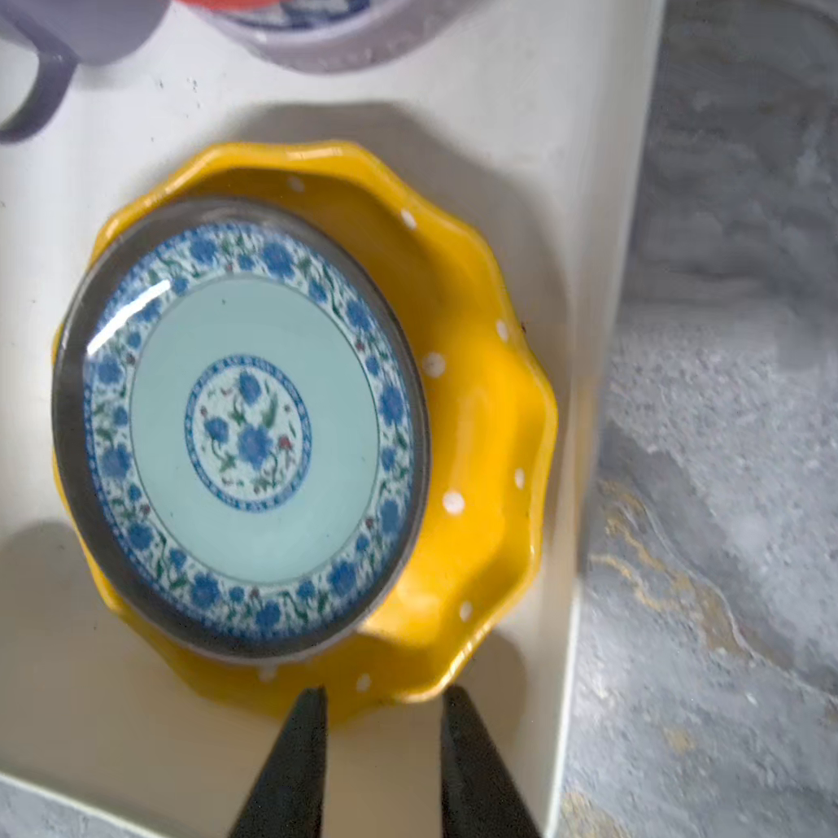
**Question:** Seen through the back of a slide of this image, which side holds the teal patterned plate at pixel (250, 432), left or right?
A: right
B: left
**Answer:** A

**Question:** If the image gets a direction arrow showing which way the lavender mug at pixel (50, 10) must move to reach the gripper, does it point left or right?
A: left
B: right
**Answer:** B

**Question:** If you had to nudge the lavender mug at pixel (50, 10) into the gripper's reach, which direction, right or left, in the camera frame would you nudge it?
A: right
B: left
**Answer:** A

